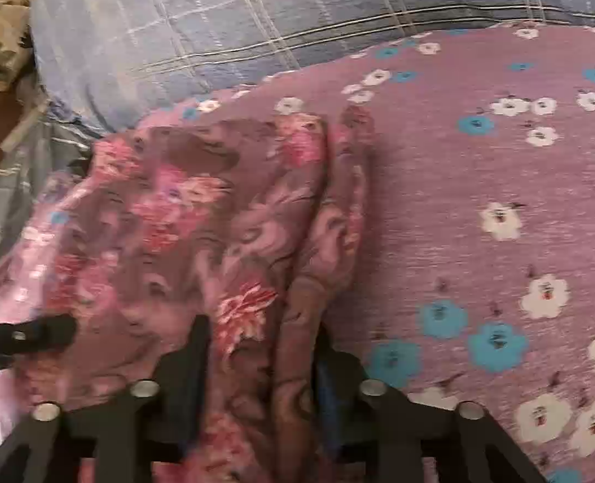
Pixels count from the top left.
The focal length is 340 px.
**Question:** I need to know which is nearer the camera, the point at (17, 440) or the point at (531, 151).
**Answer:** the point at (17, 440)

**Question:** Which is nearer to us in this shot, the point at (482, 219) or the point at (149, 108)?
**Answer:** The point at (482, 219) is the nearer one.

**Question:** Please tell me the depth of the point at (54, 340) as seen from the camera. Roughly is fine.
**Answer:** The depth is 0.13 m.

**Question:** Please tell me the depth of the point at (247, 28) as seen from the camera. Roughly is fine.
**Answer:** The camera is 0.35 m from the point at (247, 28).

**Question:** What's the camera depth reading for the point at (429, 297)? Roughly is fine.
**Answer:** Depth: 0.13 m.

